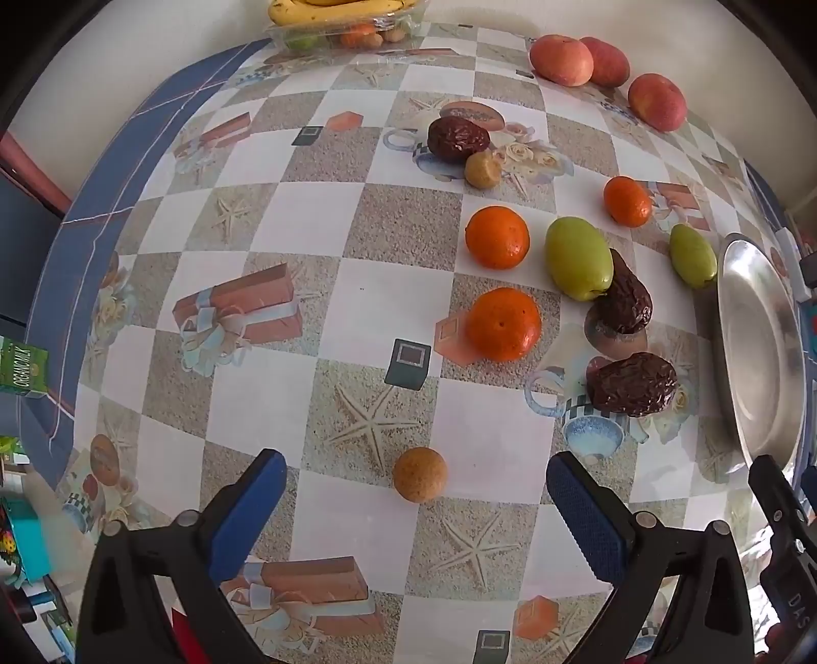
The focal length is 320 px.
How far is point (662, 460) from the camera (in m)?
0.151
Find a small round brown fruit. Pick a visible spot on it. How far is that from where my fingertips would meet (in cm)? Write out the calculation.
Where the fingertips would meet: pixel (412, 441), depth ≈ 13.1 cm
Small round brown fruit: pixel (420, 474), depth ≈ 13.3 cm
Forward = object depth - fingertip depth = 13.3 - 13.1 = 0.2 cm
Right of the fingertips ≈ 0.3 cm
Down from the fingertips ≈ 1.6 cm
Distance = sqrt(forward^2 + right^2 + down^2) = sqrt(0.2^2 + 0.3^2 + 1.6^2) = 1.6 cm
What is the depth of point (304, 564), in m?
0.141
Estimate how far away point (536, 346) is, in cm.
16.5
